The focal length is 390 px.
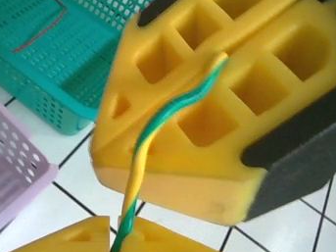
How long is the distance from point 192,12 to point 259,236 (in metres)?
0.44

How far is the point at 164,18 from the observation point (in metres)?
0.10

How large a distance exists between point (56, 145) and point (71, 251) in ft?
1.27

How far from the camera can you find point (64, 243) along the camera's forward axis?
77 millimetres

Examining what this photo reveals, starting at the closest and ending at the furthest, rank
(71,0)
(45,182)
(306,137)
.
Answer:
(306,137), (45,182), (71,0)

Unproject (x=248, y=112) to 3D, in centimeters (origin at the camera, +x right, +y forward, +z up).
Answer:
(1.6, 8.3, 0.3)

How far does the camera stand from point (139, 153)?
0.08m

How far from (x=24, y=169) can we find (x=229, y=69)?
33.5 cm

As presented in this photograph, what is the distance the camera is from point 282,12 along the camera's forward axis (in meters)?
0.09

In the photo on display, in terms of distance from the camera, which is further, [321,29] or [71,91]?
[71,91]

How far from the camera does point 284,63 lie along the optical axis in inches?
3.68

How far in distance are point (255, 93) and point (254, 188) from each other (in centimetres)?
2.1

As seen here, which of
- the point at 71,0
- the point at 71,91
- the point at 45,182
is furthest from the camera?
the point at 71,0

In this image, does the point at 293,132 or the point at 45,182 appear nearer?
the point at 293,132

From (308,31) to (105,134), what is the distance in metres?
0.05

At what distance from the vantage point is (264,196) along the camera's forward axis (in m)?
0.09

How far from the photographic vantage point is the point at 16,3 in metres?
0.54

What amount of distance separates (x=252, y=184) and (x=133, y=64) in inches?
1.55

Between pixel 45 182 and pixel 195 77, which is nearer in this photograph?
pixel 195 77

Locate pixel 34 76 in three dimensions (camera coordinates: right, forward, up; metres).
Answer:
(-0.127, 0.355, 0.048)

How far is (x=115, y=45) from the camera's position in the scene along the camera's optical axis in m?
0.57

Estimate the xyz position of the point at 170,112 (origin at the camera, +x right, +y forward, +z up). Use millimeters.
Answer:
(0, 82, 3)

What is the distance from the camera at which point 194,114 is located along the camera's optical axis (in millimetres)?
91
